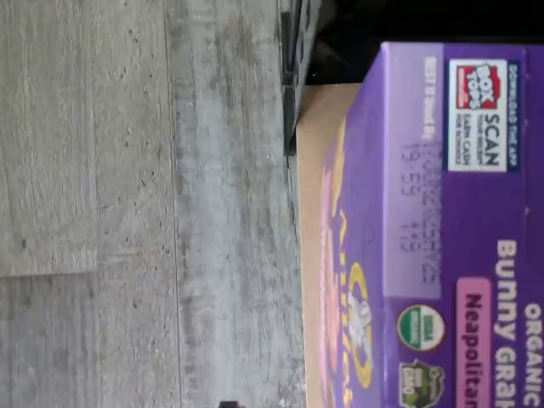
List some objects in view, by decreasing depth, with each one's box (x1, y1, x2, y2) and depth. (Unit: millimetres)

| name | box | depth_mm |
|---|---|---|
| brown cardboard | [297, 84, 360, 408] | 316 |
| purple cracker box | [320, 43, 544, 408] | 111 |

